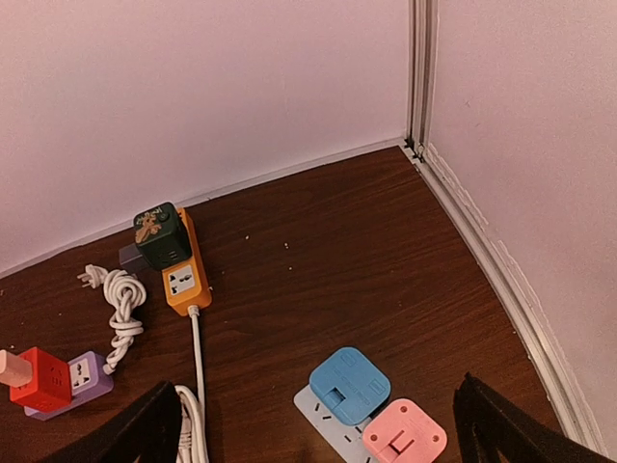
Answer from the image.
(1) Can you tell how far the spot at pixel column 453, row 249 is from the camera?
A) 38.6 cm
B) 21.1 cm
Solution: A
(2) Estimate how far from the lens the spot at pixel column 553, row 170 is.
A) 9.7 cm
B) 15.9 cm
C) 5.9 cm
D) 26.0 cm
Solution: D
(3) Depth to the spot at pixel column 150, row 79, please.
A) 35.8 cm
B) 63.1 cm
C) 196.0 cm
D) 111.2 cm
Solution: A
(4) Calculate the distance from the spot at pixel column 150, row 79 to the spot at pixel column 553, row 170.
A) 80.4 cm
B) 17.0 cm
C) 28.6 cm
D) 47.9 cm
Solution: D
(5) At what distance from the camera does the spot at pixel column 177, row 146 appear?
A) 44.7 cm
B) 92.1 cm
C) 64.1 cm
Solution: A
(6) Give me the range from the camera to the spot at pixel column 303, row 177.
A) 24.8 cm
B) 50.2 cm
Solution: B
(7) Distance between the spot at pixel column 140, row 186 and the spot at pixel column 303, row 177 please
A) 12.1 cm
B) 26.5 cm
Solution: B
